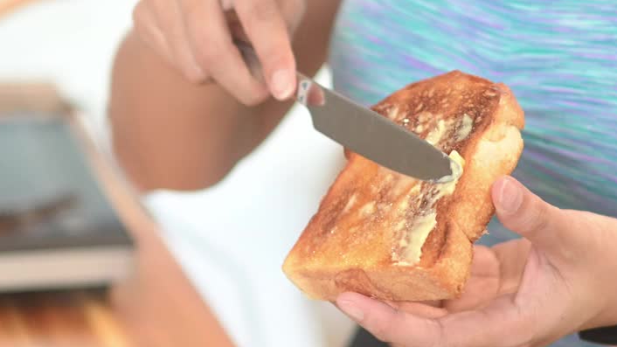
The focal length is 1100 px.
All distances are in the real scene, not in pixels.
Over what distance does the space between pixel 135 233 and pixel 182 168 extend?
273 millimetres

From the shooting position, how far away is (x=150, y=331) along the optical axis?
1.14 meters

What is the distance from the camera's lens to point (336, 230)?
78cm

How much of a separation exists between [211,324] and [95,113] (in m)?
1.22

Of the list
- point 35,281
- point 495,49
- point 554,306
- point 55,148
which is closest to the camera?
point 554,306

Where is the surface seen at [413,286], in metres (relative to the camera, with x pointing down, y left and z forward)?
(0.07, -0.07, 0.71)

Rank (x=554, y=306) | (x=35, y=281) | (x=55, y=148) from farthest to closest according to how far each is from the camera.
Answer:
(x=55, y=148) → (x=35, y=281) → (x=554, y=306)

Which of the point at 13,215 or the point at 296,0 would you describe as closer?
the point at 296,0

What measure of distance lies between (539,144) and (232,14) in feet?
0.86

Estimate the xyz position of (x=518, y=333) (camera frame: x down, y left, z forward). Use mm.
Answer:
(99, -130, 683)

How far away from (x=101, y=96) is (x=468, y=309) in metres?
1.67

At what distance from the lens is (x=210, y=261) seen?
6.74 ft

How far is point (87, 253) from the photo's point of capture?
1188 mm

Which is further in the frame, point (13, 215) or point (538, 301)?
point (13, 215)

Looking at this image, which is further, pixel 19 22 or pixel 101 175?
pixel 19 22

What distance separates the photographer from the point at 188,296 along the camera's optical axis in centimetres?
123

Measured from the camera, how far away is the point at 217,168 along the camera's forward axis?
3.68ft

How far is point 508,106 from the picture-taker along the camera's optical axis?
733 mm

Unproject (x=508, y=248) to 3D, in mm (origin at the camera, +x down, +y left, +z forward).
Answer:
(56, -148, 824)

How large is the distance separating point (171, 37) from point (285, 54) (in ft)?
0.35

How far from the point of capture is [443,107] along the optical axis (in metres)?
0.78

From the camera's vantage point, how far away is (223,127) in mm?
1075

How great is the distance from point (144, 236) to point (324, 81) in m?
0.59
